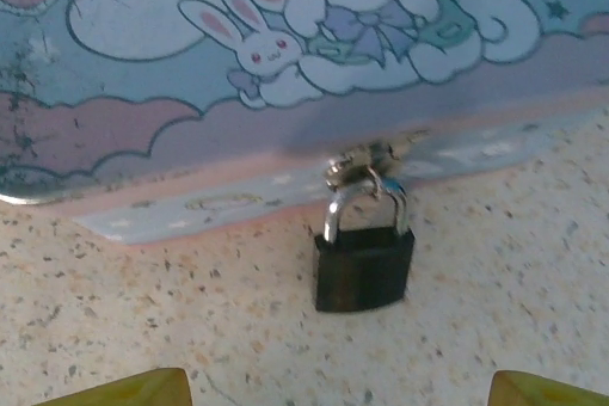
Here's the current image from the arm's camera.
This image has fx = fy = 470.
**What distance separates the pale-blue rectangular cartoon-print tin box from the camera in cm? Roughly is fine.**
10 centimetres, roughly.

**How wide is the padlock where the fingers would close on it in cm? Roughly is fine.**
Approximately 3 centimetres.

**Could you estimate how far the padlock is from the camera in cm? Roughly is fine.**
Looks like 15 centimetres.

